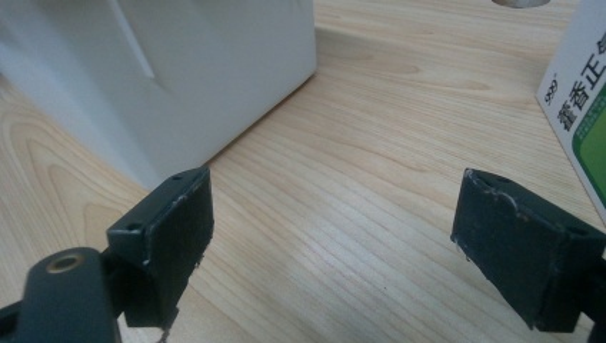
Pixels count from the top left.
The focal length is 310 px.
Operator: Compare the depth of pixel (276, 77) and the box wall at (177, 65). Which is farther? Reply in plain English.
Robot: That would be pixel (276, 77).
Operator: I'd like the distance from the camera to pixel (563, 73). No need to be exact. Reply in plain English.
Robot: That's 17 cm.
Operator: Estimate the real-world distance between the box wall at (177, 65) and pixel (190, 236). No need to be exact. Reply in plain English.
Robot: Roughly 10 cm.
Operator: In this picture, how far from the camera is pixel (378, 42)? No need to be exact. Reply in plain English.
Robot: Close to 28 cm.
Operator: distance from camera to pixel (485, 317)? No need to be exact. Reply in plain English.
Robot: Estimated at 12 cm.
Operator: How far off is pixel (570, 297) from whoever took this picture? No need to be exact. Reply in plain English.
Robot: 6 cm, roughly.
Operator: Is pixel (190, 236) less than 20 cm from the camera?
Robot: Yes.
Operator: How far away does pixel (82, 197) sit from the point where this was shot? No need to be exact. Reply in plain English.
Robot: Somewhere near 19 cm.
